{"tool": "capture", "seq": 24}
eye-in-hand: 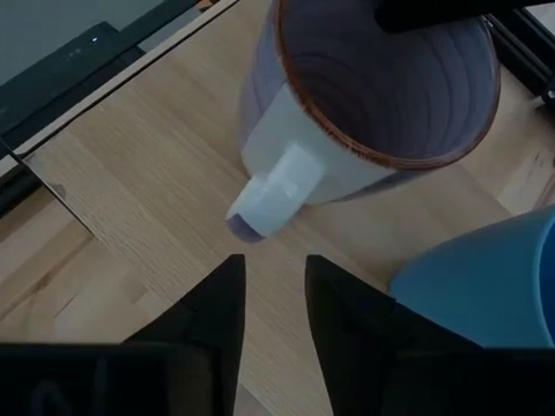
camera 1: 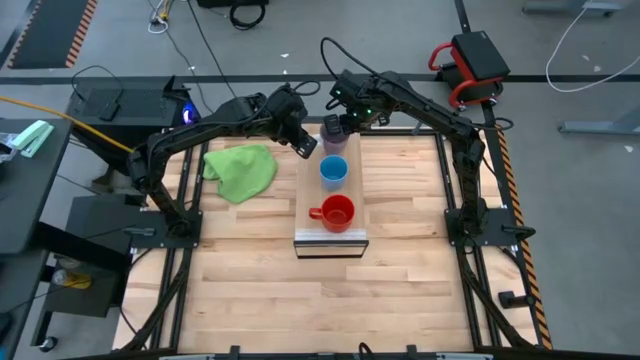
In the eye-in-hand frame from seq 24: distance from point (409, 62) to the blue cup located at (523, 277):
91 millimetres
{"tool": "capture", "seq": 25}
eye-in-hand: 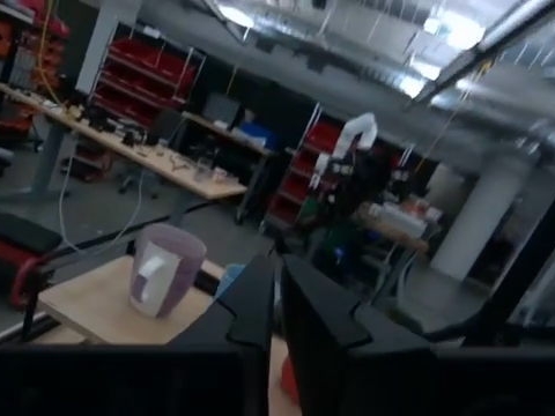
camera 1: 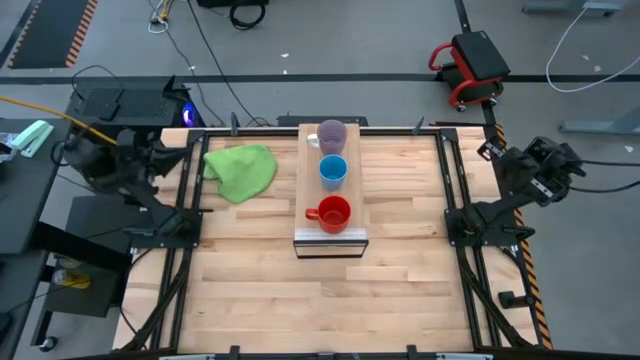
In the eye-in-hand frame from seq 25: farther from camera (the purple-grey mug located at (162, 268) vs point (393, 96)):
Point (393, 96)
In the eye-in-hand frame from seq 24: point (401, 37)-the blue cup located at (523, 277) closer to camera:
The blue cup located at (523, 277)
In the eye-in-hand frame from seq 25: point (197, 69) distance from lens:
4749 millimetres
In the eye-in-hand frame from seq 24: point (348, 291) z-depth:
81 millimetres
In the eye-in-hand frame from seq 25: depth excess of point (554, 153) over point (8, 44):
1162 millimetres
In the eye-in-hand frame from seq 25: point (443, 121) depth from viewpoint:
4435 millimetres
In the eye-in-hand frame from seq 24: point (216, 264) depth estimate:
197 millimetres
